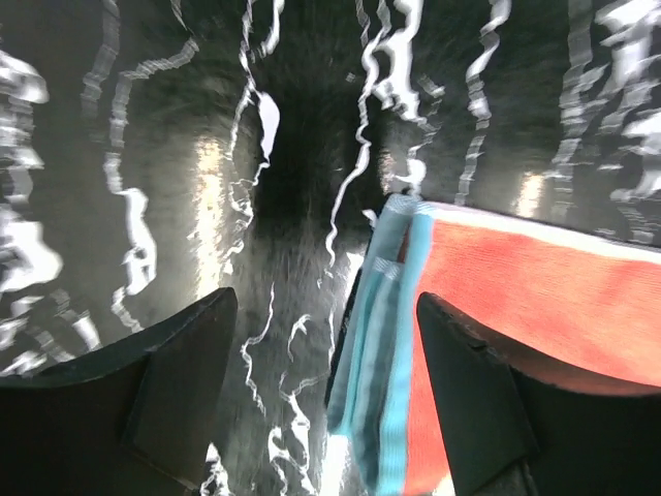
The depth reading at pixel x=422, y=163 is 18.4 cm.
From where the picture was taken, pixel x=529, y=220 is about 19.5 cm away.
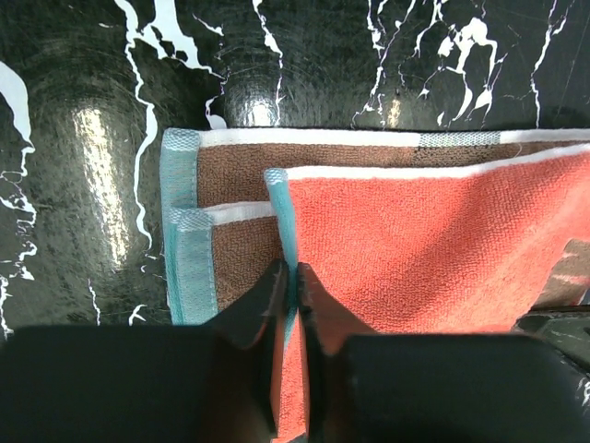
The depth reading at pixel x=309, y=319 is 8.6 cm.
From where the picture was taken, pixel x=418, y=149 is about 16.7 cm away.
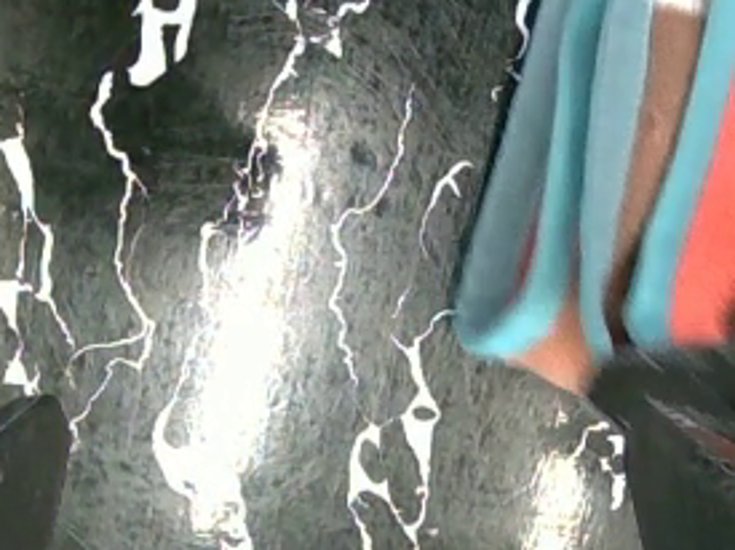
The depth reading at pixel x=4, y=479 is 12.2 cm.
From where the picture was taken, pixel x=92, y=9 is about 24.1 cm away.
